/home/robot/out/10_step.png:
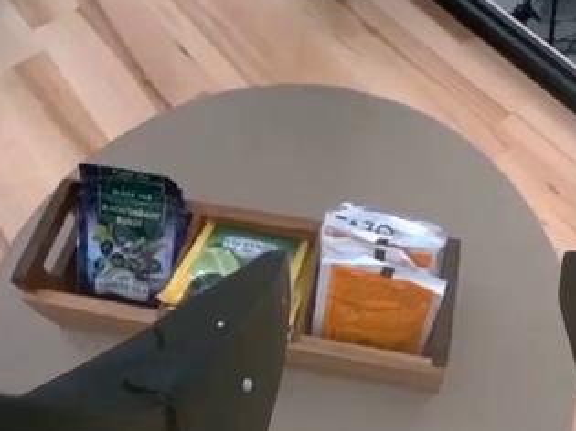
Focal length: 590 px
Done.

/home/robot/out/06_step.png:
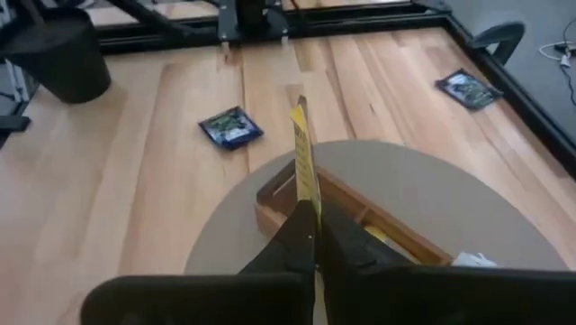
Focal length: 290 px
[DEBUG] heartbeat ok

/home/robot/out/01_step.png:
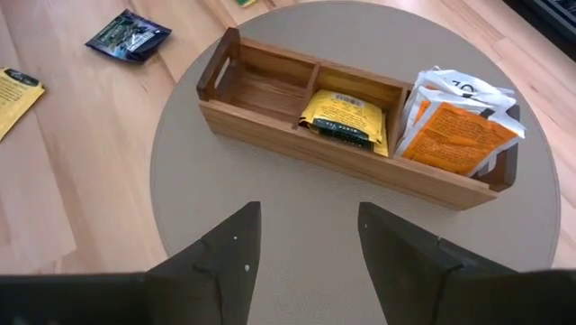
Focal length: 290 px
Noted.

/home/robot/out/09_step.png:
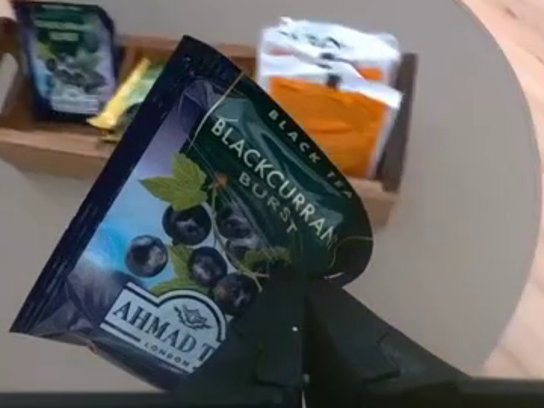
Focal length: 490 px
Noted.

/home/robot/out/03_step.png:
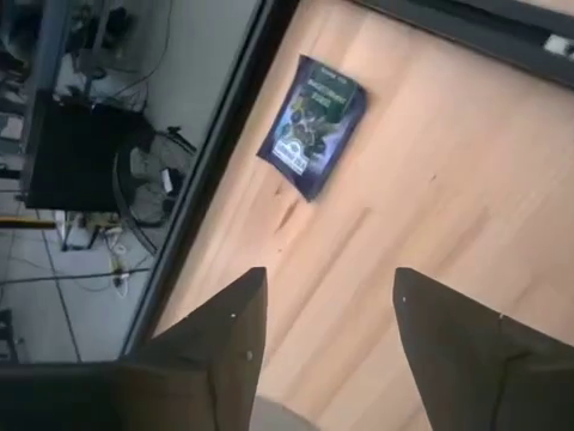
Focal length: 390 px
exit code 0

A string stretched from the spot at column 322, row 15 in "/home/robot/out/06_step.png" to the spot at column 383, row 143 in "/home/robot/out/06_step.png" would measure 0.324 meters.
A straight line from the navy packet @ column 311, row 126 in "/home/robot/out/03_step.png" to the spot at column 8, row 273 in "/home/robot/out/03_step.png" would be 4.956 meters long.
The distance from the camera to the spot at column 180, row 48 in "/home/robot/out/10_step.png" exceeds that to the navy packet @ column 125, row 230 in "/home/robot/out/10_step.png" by 0.134 meters.
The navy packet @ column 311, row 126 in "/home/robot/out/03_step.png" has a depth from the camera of 0.246 meters.
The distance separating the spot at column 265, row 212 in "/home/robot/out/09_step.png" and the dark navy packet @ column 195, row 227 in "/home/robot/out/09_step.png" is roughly 0.016 meters.
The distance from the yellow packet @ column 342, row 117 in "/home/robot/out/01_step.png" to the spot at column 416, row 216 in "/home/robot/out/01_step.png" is 0.109 meters.
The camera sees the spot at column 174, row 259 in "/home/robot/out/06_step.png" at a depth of 0.297 meters.
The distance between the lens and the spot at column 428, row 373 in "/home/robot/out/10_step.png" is 0.315 meters.
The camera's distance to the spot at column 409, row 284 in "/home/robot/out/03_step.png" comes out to 0.093 meters.
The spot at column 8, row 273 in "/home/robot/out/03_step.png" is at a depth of 4.161 meters.
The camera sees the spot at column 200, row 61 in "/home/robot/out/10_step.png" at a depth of 0.500 meters.
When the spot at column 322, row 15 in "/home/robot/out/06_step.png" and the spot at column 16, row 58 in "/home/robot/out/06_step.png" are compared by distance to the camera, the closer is the spot at column 16, row 58 in "/home/robot/out/06_step.png".
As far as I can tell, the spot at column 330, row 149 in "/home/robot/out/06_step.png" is 0.378 meters from the camera.
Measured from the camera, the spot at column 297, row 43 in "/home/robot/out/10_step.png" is 0.499 meters away.
